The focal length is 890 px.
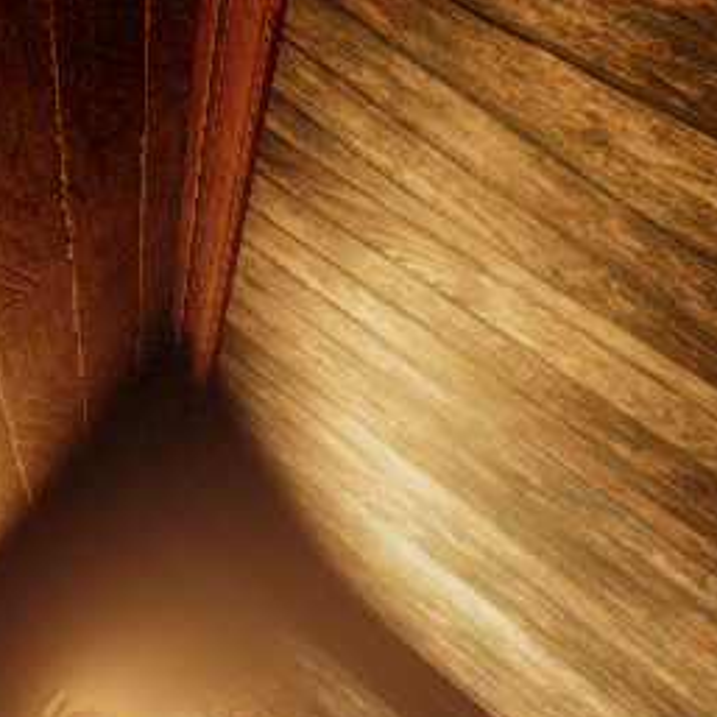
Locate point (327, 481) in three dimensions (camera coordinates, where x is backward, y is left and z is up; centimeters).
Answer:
(-409, 17, -50)

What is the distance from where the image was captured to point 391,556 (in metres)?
4.26

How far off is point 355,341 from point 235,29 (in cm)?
124

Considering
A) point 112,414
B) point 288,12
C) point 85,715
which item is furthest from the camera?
point 85,715

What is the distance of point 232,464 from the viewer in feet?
15.3

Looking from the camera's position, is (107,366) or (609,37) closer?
(609,37)

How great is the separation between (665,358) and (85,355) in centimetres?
176

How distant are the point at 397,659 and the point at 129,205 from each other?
10.3 ft

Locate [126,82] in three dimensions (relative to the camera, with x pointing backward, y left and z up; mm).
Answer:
(-2046, 560, 671)

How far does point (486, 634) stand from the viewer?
4.24 meters

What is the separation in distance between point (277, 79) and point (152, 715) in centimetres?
335

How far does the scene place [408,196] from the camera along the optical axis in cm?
240

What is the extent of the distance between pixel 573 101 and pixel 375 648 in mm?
3589

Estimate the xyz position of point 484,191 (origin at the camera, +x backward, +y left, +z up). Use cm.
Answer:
(-224, -29, 42)

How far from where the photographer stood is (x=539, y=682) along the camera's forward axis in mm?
4256

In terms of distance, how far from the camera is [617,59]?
177 centimetres

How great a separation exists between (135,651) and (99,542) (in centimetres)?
53

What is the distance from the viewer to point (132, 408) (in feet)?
13.0

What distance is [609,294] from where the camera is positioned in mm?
2280

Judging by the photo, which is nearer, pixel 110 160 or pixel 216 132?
pixel 110 160

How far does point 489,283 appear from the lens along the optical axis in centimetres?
249

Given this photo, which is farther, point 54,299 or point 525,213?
point 54,299

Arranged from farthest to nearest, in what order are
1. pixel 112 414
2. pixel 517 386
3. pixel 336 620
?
pixel 336 620
pixel 112 414
pixel 517 386
